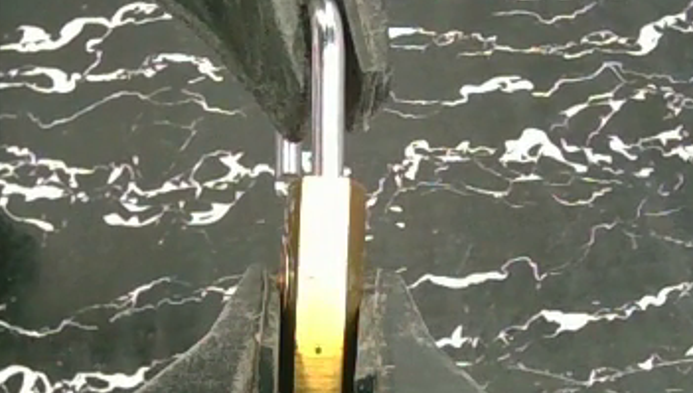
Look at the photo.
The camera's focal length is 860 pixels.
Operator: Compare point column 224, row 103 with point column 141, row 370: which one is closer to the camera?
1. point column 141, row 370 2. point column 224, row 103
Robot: 1
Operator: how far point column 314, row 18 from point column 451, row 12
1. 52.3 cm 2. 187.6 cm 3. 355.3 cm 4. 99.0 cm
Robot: 1
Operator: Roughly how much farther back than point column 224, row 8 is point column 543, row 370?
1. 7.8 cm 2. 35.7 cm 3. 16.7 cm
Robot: 2
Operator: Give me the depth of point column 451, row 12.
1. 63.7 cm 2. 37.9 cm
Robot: 1
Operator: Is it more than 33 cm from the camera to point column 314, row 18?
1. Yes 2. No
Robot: 2
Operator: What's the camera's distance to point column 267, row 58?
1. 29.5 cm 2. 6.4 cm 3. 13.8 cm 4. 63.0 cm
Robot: 3
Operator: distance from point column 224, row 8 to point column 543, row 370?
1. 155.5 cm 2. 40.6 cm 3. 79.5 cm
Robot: 2
